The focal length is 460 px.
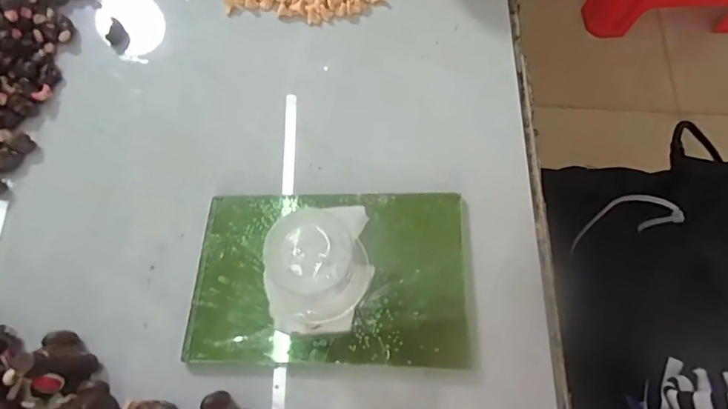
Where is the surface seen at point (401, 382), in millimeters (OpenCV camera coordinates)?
(14, 64, 166)

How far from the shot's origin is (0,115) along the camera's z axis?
0.630 ft

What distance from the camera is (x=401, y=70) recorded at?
215 mm

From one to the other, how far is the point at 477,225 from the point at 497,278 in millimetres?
22

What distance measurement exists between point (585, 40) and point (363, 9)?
1256 millimetres

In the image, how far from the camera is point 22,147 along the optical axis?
0.190 metres

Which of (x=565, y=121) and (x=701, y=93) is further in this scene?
(x=701, y=93)

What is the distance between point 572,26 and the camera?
1244mm

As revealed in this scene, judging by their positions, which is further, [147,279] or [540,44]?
[540,44]

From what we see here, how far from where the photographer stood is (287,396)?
164 millimetres

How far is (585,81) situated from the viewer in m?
1.313

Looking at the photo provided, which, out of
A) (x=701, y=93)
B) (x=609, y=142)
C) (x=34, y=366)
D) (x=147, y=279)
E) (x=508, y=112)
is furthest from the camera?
(x=701, y=93)

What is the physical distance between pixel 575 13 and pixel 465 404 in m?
1.315

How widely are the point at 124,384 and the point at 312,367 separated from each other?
6.7 cm

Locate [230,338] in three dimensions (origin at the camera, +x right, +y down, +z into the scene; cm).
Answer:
(-4.9, 4.9, 16.7)

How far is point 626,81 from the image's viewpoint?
1284 mm

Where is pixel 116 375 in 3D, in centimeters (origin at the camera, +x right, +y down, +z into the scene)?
(-8.9, 6.2, 16.6)

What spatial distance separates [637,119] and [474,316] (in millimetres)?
1024

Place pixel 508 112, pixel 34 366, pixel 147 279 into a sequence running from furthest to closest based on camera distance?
1. pixel 508 112
2. pixel 147 279
3. pixel 34 366

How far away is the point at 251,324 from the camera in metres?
0.169

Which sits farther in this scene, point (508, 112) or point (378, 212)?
point (508, 112)

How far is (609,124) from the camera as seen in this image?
39.91 inches

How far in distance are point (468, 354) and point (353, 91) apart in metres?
0.122
